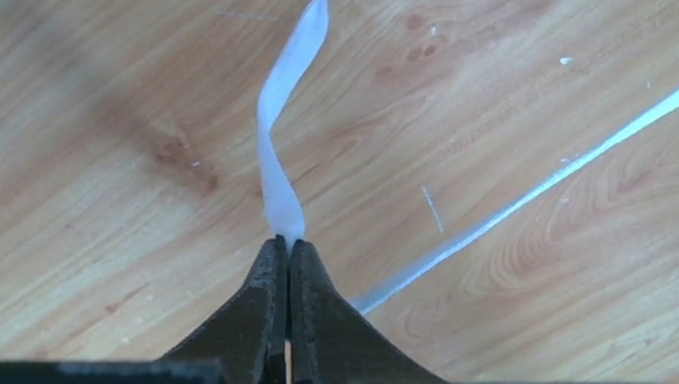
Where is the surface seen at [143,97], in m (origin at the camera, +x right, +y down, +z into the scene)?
(-0.064, -0.031, 0.188)

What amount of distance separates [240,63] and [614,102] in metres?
0.139

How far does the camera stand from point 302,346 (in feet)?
0.277

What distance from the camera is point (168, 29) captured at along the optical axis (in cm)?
18.0

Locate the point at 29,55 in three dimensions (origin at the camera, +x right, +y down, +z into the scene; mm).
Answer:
(-96, -43, 175)

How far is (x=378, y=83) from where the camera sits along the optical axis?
203 millimetres

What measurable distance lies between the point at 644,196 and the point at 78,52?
0.731ft

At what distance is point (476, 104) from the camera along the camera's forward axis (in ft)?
0.705

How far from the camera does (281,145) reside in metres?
0.207

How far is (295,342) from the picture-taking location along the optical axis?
0.087m

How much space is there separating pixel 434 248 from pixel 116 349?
0.442ft

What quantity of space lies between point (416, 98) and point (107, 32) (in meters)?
0.105

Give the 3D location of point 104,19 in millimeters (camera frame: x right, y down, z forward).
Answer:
(-72, -53, 175)

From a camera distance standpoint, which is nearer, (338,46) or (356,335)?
(356,335)

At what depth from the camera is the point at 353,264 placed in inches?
9.33

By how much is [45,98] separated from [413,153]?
128 mm

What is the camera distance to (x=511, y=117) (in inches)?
8.67

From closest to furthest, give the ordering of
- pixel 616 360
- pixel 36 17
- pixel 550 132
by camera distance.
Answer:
1. pixel 36 17
2. pixel 550 132
3. pixel 616 360

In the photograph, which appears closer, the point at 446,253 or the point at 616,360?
the point at 446,253

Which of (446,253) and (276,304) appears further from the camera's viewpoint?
(446,253)

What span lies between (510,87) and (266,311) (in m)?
0.149

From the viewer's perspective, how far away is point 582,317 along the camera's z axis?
0.908 ft

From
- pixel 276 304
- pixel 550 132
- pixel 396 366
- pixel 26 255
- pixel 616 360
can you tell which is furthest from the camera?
pixel 616 360
